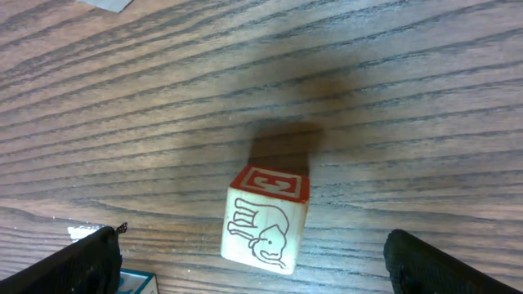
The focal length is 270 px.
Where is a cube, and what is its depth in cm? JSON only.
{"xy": [267, 193], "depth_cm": 9.7}
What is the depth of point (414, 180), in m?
0.111
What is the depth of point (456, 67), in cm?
9.7
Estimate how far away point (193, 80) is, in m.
0.120
